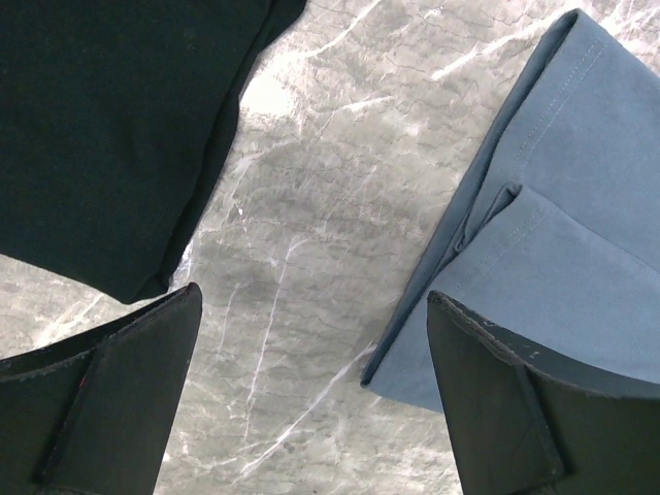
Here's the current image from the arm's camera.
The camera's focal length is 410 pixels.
Prompt: Could the gripper sweep through the whole left half of the photo and hit the part of the slate-blue t-shirt seen at (578, 206)? Format: JSON
Response: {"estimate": "no"}

Prompt: With the camera held level facing north, which way from centre lies the black t-shirt seen at (103, 124), west or east? Format: JSON
Response: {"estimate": "west"}

